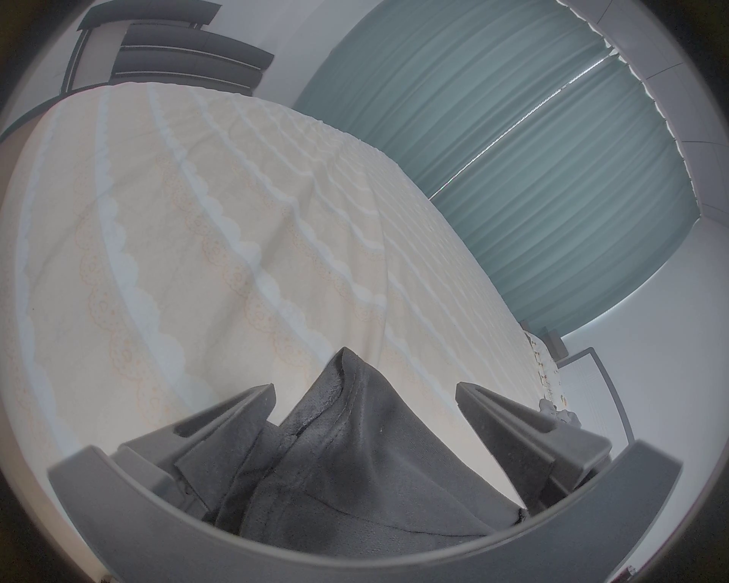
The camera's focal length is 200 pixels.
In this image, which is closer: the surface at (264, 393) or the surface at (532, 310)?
surface at (264, 393)
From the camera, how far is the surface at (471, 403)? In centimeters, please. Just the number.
7.5
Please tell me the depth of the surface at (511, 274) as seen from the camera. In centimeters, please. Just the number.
134.2
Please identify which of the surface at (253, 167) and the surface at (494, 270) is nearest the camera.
surface at (253, 167)
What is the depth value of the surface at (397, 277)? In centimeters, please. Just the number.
26.2
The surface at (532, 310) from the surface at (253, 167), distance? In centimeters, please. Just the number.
200.2
